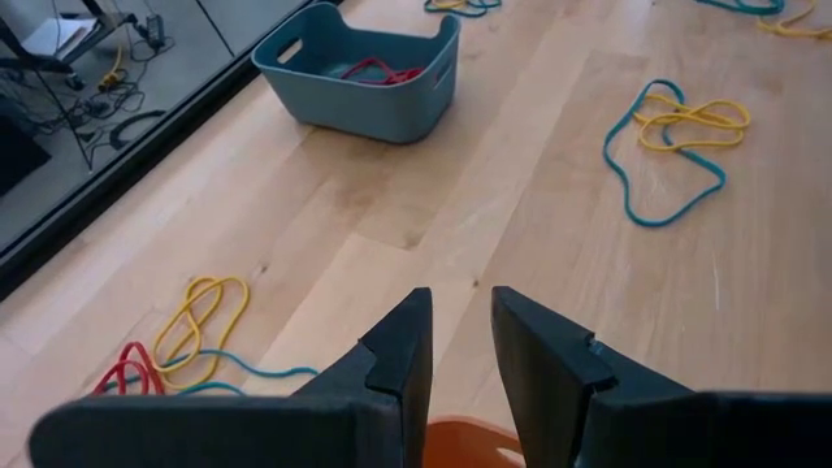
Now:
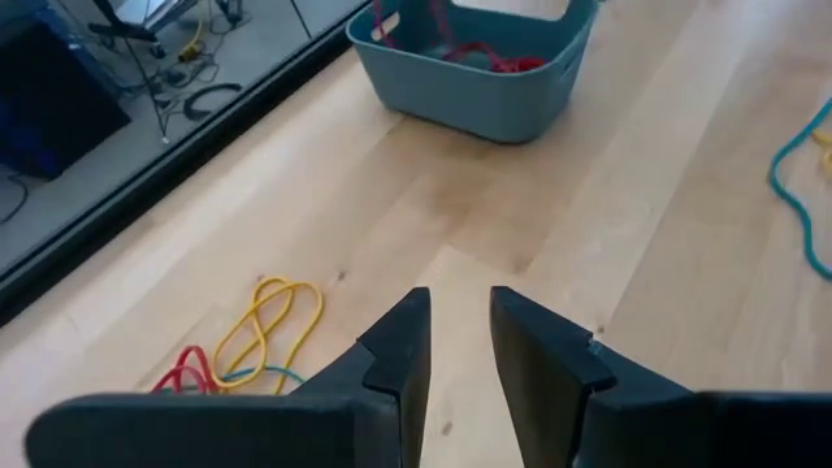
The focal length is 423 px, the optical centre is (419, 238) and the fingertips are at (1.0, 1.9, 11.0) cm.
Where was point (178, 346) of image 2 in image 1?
[120, 346]
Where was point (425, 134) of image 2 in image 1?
[332, 142]
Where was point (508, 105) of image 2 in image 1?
[394, 112]
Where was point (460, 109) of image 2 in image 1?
[357, 118]
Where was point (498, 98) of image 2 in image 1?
[387, 107]
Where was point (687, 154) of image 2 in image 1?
[543, 139]
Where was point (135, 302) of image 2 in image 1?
[74, 314]
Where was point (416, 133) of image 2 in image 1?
[325, 141]
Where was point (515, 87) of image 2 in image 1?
[395, 96]
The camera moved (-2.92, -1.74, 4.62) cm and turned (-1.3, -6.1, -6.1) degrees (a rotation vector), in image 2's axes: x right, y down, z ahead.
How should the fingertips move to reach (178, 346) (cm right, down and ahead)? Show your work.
Match in image 1: (120, 346)
Lens distortion: small
Without the rotation = (120, 346) rotated by (1.3, 6.1, 6.1) degrees = (176, 301)
Disparity in y = 301 - 346 = -45 px
Pixels from centre = 301 - 238 = 63 px
Depth = (focal length * move down - pixels from centre * move ahead) / disparity = (423 * (-1.74) - 63 * 4.62) / (-45) = (-736.02 - 291.06) / (-45) = -1027.08 / (-45) = 22.8 cm
Right of the camera: about -13.1 cm
Down from the camera: about 5.9 cm
From the fingertips = (right, down, depth) - fingertips = (-13.1, 5.9, 22.8) - (1.0, 1.9, 11.0) = (-14.1, 4.0, 11.8) cm
Between the fingers? no
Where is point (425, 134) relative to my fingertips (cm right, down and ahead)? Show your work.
Match in image 1: (332, 142)
Lens distortion: small
Without the rotation = (332, 142) rotated by (1.3, 6.1, 6.1) degrees = (389, 127)
Disparity in x = 389 - 425 = -36 px
Pixels from centre = 389 - 419 = -30 px
Depth = (focal length * move right - pixels from centre * move ahead) / disparity = (423 * (-2.92) - (-30) * 4.62) / (-36) = (-1235.16 - (-138.6)) / (-36) = -1096.56 / (-36) = 30.5 cm
Right of the camera = (x - centre x) * depth / focal length = (425 - 419) * 30.5 / 423 = 0.4 cm
Down from the camera = (y - centre y) * depth / focal length = (134 - 238) * 30.5 / 423 = -7.5 cm
From the fingertips = (right, down, depth) - fingertips = (0.4, -7.5, 30.5) - (1.0, 1.9, 11.0) = (-0.6, -9.4, 19.5) cm
Between the fingers? no
